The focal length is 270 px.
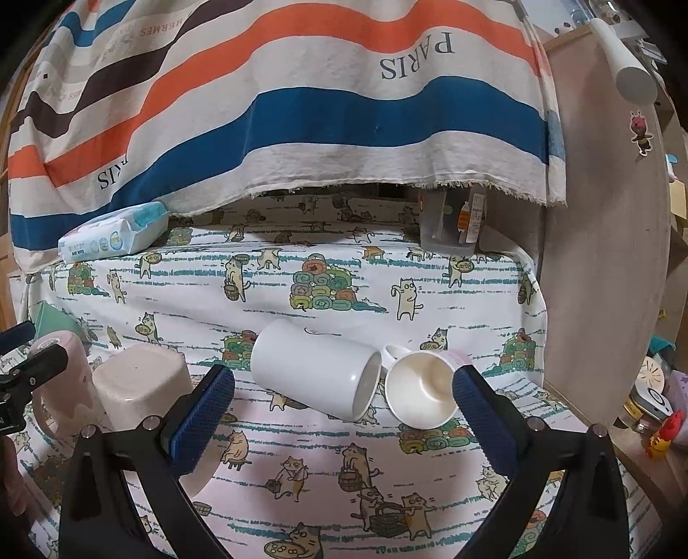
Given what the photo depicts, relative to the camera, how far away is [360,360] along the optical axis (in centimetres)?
21.9

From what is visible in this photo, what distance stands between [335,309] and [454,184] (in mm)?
185

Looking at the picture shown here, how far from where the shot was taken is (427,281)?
0.304 m

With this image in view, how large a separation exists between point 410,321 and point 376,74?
31.7 cm

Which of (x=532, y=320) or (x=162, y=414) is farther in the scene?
(x=532, y=320)

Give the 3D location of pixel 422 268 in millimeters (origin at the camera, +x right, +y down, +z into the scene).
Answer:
(92, -24, 299)

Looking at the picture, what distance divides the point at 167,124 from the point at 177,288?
24.5 centimetres

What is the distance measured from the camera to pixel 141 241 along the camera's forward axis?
29.0 centimetres

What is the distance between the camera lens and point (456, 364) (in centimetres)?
22.4

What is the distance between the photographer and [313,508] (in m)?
0.141

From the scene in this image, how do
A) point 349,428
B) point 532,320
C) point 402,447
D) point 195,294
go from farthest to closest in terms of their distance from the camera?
point 532,320, point 195,294, point 349,428, point 402,447

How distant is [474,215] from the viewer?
0.274 metres

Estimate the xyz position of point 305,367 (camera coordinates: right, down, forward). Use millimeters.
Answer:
(-34, 70, 229)

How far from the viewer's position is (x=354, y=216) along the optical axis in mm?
428

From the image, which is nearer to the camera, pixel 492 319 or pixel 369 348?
pixel 369 348

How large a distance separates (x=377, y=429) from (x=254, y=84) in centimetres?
38.6

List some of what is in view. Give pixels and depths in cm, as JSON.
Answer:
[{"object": "cat-print cover", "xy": [344, 280], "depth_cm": 29.5}, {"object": "white mug", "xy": [314, 370], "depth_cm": 22.5}]

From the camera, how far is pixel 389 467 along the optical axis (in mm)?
183
